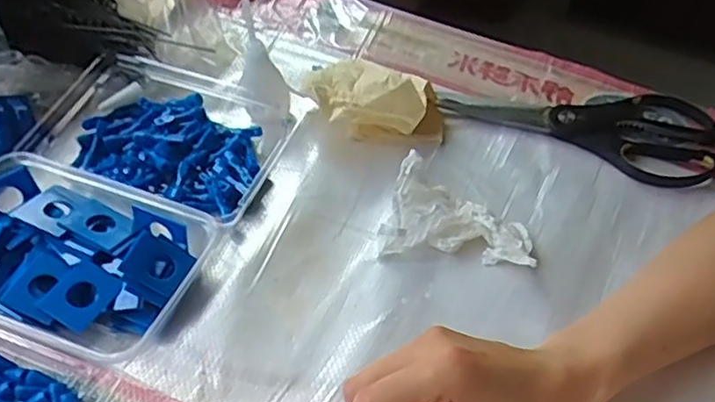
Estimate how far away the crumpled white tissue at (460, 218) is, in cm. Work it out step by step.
Endpoints: (378, 233), (528, 233)
Physical size ≈ 10.3 cm
Apparent size = 528 - 378 = 150 px
Focal length ≈ 640 px
Depth = focal length × physical size / apparent size = 640 × 10.3 / 150 = 43.9 cm
